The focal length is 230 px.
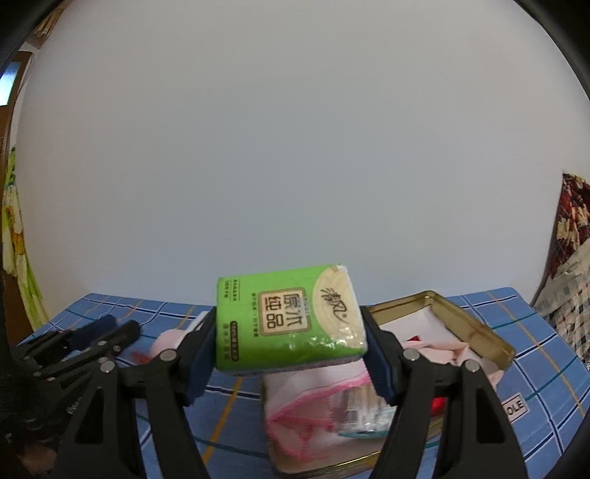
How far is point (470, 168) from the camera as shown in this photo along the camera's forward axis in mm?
281

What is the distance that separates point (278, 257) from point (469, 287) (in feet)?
1.299

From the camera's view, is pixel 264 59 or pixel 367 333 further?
pixel 264 59

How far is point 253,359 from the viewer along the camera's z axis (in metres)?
0.083

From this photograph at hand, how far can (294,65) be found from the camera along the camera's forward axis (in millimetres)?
273

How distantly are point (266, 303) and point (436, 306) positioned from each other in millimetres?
325

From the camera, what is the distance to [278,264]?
0.393 m

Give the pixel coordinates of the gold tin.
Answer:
(476, 332)

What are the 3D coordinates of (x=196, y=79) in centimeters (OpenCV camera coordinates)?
(-16.6, -31.3, 29.7)

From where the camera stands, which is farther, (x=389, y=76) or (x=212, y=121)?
(x=212, y=121)

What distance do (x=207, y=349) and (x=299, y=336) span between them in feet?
0.124

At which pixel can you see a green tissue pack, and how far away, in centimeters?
(288, 317), 9.1 centimeters

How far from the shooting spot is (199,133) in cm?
33.6

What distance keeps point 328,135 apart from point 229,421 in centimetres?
40.3

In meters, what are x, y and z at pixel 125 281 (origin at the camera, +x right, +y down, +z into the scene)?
(-0.416, 0.076, 0.468)

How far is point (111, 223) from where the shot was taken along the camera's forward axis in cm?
42.3

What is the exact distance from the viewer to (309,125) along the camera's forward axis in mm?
310

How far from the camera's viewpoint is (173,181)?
0.371 meters

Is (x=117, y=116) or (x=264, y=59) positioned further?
(x=117, y=116)
